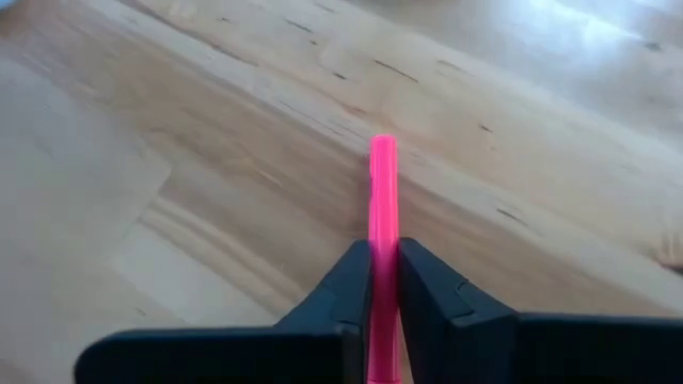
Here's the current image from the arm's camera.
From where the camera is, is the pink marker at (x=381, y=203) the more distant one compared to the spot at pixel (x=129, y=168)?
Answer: No
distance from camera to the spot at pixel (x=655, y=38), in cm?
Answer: 13.7
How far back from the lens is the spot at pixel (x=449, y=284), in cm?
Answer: 7.2
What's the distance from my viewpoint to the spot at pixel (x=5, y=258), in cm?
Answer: 12.2
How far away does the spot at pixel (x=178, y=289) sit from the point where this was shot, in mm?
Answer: 117
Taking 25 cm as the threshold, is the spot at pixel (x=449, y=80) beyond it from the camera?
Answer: No
